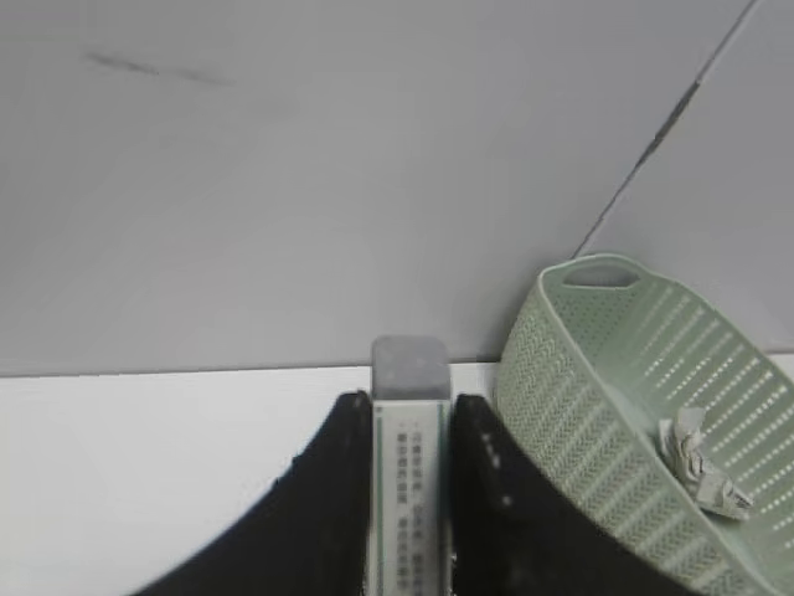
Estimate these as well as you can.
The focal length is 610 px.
> Does the grey eraser seen at (x=410, y=363) fit in 2.6 centimetres of space side to side?
Yep.
> For this image, determine the depth of the grey eraser seen at (x=410, y=363). A rough figure will do.
About 11 centimetres.
